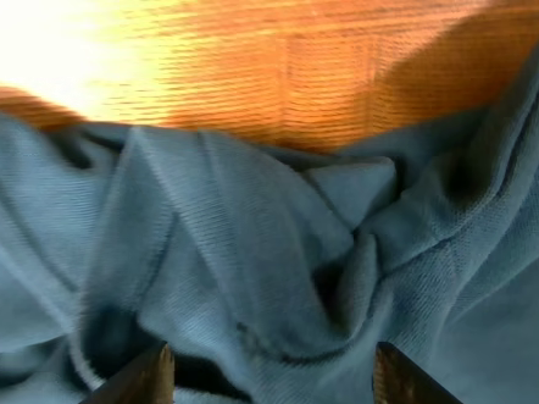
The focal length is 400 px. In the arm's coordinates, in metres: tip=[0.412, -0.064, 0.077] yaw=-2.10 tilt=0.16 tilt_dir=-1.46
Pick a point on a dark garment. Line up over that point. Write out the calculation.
Dark garment: at (459, 242)
Spot straight below the gripper: (256, 265)
Offset right in the picture ≈ 0.075 m
Offset up in the picture ≈ 0.007 m
Picture right, in the arm's axes = (cos(yaw), sin(yaw)) = (cos(-2.10), sin(-2.10)) = (-0.505, -0.863)
Picture up, in the arm's axes = (-sin(yaw), cos(yaw)) = (0.863, -0.505)
Move = offset right · picture right + offset up · picture up = 0.075 · (-0.505, -0.863) + 0.007 · (0.863, -0.505) = (-0.032, -0.068) m
Target = tip + move = (0.412, -0.064) + (-0.032, -0.068) = (0.380, -0.132) m
Distance to move = √((-0.032)² + (-0.068)²) = 0.075 m
Lined up before the move (within 0.02 m)? 0.075 ≥ 0.02, so no
